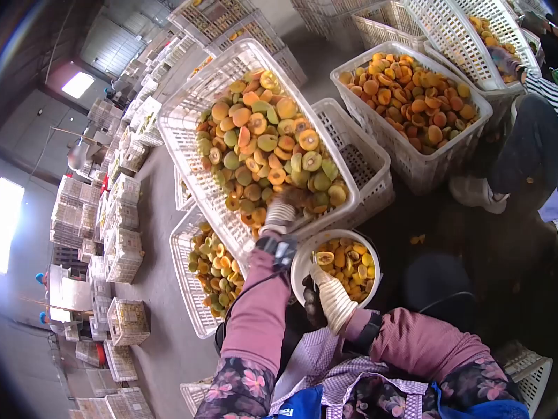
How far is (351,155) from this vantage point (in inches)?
33.31

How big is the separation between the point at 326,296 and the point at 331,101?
24.28 inches

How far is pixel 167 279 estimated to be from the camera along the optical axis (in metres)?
1.338

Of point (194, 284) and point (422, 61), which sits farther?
point (194, 284)

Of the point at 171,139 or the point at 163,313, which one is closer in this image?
the point at 171,139

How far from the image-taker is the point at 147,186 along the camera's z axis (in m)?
2.025

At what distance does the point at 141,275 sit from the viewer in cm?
164.5

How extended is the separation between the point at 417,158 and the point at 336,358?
22.22 inches

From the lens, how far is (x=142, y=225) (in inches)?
72.98

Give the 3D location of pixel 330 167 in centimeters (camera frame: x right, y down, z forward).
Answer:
(12.5, -10.2, 50.6)

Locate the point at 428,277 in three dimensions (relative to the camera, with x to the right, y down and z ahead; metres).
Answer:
(0.261, 0.119, 0.296)

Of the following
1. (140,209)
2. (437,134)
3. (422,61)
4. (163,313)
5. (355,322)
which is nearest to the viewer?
(355,322)

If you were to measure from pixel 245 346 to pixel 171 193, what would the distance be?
153.4 centimetres

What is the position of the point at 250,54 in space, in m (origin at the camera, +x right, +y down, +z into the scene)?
(-0.087, -0.428, 0.477)

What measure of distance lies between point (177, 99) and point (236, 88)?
7.02 inches

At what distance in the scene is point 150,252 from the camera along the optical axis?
1.589m

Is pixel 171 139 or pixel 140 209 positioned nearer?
pixel 171 139

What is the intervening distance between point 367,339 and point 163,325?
1.556 m

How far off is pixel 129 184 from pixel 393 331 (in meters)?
2.603

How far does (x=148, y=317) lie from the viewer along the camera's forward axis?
1411 millimetres

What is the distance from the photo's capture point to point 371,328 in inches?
10.72

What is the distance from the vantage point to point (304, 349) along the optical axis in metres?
0.424

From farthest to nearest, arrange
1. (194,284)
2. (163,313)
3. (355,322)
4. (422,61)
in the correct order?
(163,313)
(194,284)
(422,61)
(355,322)
